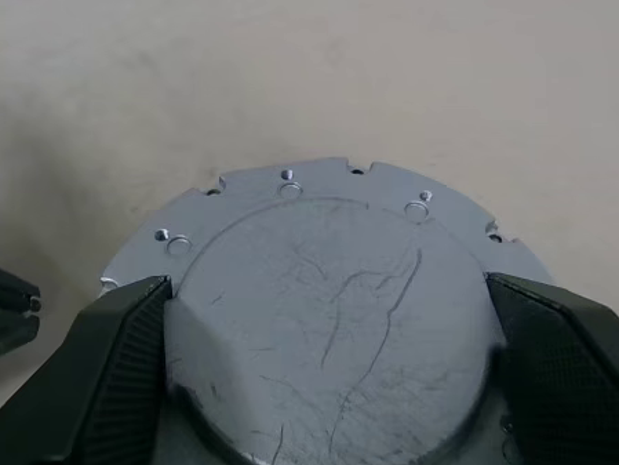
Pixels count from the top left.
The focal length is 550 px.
Seen from the camera, the point at column 101, row 387 lies at a depth of 62 millimeters.
The depth of the point at column 77, row 177 exceeds that of the point at column 272, row 403 by 81 millimeters.
Measured from the camera, the point at column 241, row 226 is 105 millimeters away.
The 3D distance between the point at column 241, row 226 and the point at column 312, row 48 comes to 117 millimeters.
